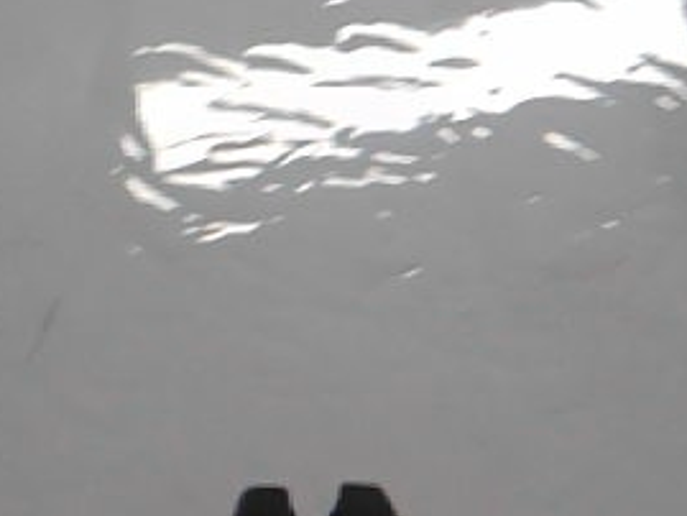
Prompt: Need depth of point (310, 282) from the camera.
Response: 30.5 centimetres

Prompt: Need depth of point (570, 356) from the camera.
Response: 30.3 centimetres

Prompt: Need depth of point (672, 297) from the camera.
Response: 31.0 centimetres

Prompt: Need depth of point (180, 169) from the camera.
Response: 31.4 centimetres

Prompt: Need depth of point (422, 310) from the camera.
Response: 30.5 centimetres

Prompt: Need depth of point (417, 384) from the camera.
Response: 29.8 centimetres

